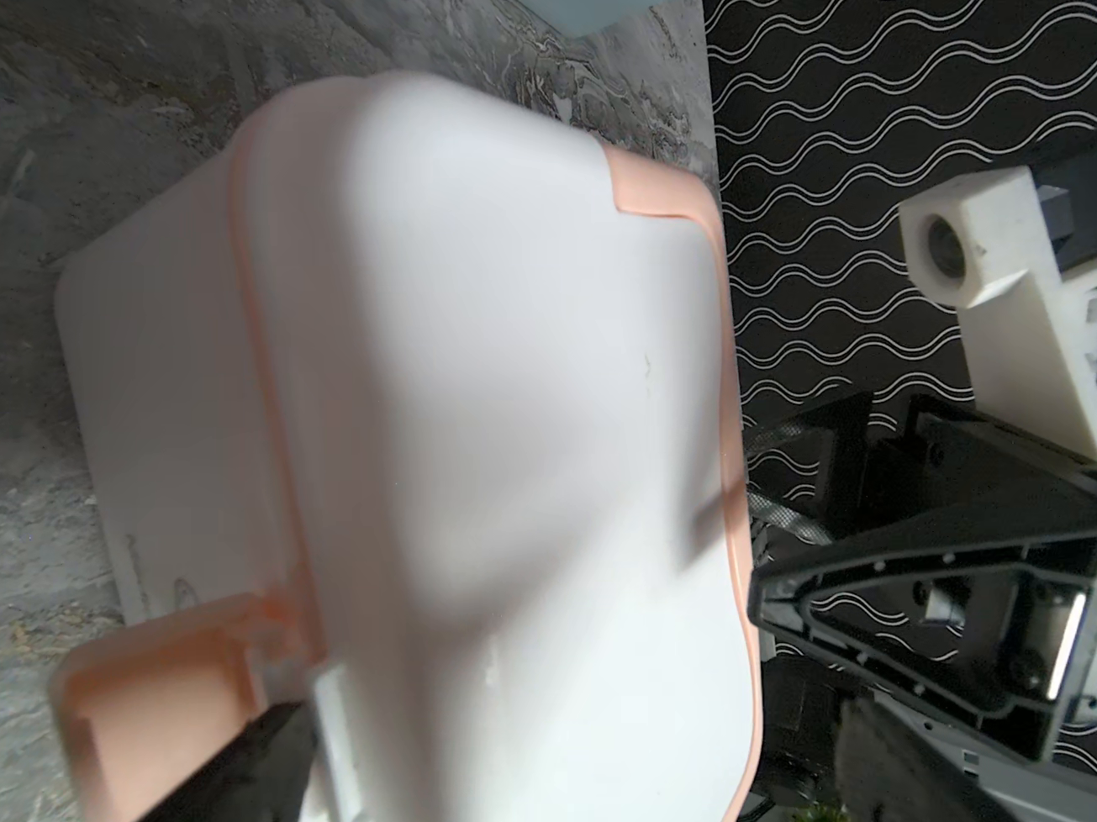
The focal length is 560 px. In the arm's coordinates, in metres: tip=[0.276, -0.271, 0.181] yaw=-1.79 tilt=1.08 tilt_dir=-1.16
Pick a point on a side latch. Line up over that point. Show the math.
Side latch: at (338, 745)
Where the gripper would land: (504, 715)
Error right in the picture ≈ -0.021 m
Error up in the picture ≈ -0.002 m
Picture right, in the arm's axes = (cos(yaw), sin(yaw)) = (cos(-1.79), sin(-1.79)) = (-0.217, -0.976)
Picture up, in the arm's axes = (-sin(yaw), cos(yaw)) = (0.976, -0.217)
Move = error right × picture right + error up × picture up = -0.021 × (-0.217, -0.976) + (-0.002) × (0.976, -0.217) = (0.003, 0.021) m
Target = tip + move = (0.276, -0.271) + (0.003, 0.021) = (0.279, -0.250) m
Distance to move = √(0.003² + 0.021²) = 0.021 m
Lined up already (within 0.02 m)? 0.021 ≥ 0.02, so no
